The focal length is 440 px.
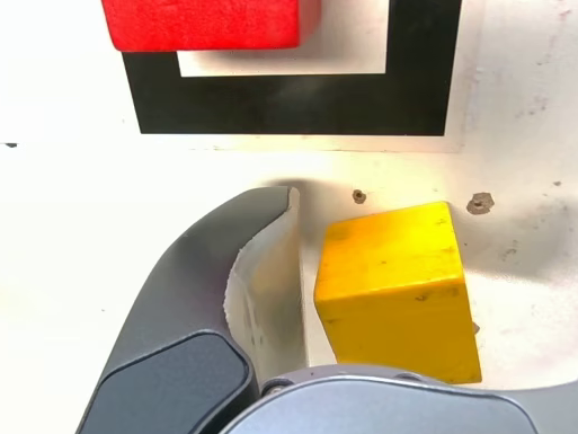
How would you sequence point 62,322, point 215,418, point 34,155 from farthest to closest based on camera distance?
point 62,322, point 34,155, point 215,418

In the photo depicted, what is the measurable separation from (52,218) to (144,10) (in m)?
0.117

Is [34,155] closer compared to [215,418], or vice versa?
[215,418]

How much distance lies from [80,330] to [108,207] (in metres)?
0.077

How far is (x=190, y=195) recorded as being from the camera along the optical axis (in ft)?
0.522

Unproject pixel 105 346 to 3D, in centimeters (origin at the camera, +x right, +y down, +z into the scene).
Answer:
(-8.9, 6.3, 21.2)

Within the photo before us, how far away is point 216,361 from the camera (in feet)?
0.226

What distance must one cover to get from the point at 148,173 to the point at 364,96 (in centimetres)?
8.0

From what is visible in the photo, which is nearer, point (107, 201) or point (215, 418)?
point (215, 418)

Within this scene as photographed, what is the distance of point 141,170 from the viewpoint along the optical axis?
158mm

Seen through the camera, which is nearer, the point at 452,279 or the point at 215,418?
the point at 215,418

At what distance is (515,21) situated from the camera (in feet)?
0.376

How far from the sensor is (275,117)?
0.139 metres

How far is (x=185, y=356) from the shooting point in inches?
2.78

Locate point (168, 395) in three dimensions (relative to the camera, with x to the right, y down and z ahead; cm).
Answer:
(-1.8, 2.7, 6.5)

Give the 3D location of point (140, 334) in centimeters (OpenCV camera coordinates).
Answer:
(-2.6, 2.1, 7.6)

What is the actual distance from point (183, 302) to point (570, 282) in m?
0.136

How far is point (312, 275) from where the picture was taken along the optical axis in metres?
0.168

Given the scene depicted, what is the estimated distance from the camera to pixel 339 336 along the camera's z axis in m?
0.126

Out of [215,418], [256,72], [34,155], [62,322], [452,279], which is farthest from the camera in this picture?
[62,322]

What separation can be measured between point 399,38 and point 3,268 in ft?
0.621

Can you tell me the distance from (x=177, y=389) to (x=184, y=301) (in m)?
0.019

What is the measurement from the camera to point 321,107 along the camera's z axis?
135 mm
